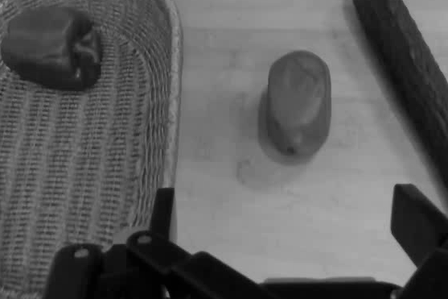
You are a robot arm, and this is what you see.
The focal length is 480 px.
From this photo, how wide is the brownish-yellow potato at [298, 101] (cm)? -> About 5.0cm
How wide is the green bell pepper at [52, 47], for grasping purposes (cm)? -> About 9.1cm
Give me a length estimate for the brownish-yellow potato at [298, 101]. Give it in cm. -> About 8.8cm
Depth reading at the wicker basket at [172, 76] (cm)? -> About 38.3cm
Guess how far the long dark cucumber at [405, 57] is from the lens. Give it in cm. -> About 39.6cm
